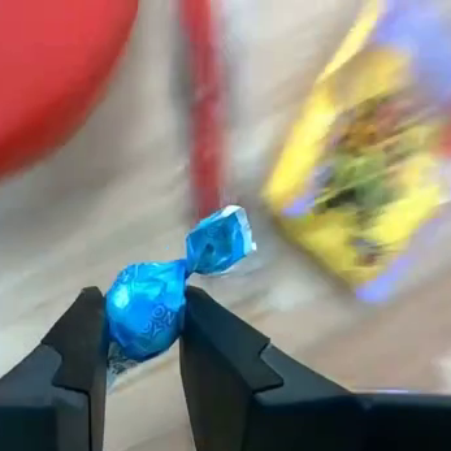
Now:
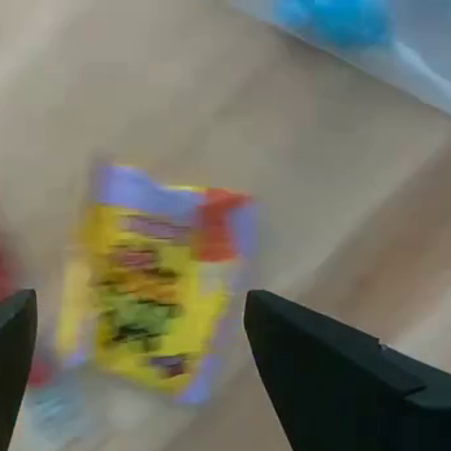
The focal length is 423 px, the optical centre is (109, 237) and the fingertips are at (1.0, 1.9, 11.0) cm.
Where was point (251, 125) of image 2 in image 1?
out of view
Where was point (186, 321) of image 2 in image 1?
[398, 210]
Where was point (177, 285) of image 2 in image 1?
[404, 167]
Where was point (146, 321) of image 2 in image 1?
[369, 195]
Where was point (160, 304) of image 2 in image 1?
[387, 181]
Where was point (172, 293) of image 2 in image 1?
[397, 173]
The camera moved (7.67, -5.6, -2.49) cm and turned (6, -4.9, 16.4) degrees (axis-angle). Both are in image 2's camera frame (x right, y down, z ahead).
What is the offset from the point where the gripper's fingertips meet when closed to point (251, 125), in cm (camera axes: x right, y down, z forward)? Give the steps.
Same point in image 1: out of view, so can't triangulate
Depth ≈ 16.2 cm
Right of the camera = (x - centre x) · depth / focal length = (251 - 109) · 16.2 / 423 = 5.4 cm
Down from the camera = (y - centre y) · depth / focal length = (125 - 237) · 16.2 / 423 = -4.3 cm
From the fingertips = (right, down, depth) - fingertips = (5.4, -4.3, 16.2) - (1.0, 1.9, 11.0) = (4.4, -6.2, 5.2) cm
Between the fingers? no
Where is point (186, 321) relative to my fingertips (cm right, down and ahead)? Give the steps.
Same point in image 1: (398, 210)
Lens distortion: small
With the camera's turn undone = (398, 210) rotated by (-6, 4.9, -16.4) degrees = (436, 163)
Shift in x = 436 - 186 = 250 px
Pixels from centre = 436 - 109 = 327 px
Depth = (focal length · move right - pixels from centre · move ahead) / shift = (423 · 7.67 - 327 · (-2.49)) / 250 = (3244.41 - (-814.23)) / 250 = 4058.64 / 250 = 16.2 cm
Right of the camera = (x - centre x) · depth / focal length = (186 - 109) · 16.2 / 423 = 2.9 cm
Down from the camera = (y - centre y) · depth / focal length = (321 - 237) · 16.2 / 423 = 3.2 cm
From the fingertips = (right, down, depth) - fingertips = (2.9, 3.2, 16.2) - (1.0, 1.9, 11.0) = (1.9, 1.3, 5.2) cm
Between the fingers? no
